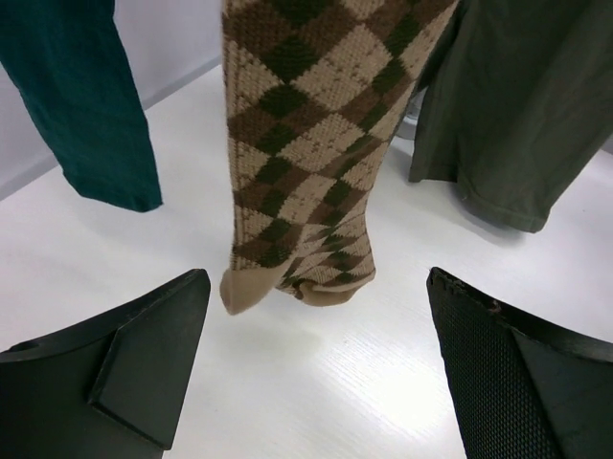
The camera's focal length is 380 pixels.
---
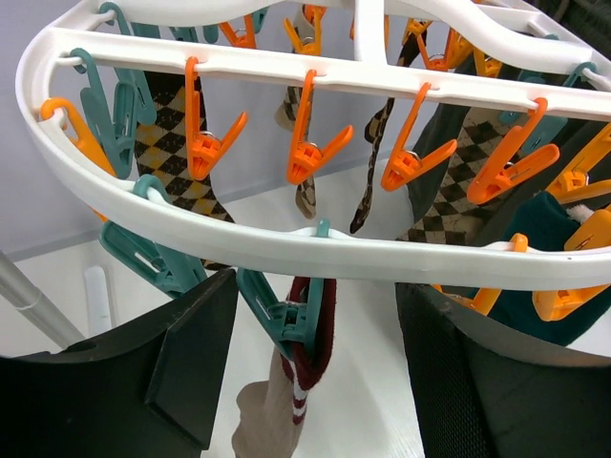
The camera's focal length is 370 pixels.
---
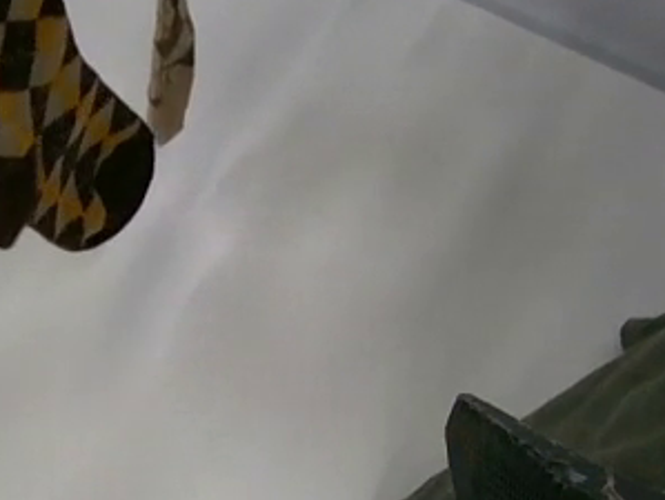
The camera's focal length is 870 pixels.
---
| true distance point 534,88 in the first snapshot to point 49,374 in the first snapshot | 41.9 centimeters |
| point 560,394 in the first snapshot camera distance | 6.7 centimeters |
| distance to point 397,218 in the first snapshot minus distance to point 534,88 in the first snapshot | 12.0 centimeters |
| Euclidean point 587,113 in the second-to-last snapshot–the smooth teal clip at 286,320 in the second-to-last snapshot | 20.1 centimeters |
